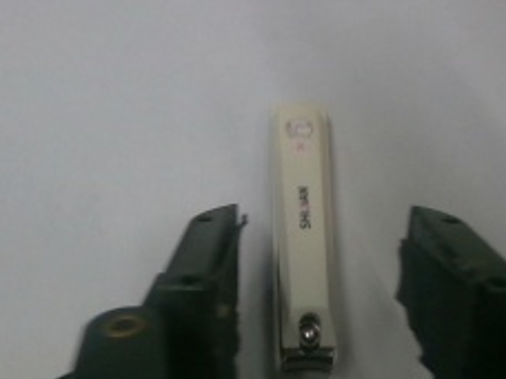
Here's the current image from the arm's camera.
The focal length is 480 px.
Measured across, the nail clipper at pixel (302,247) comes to 1.3 centimetres.
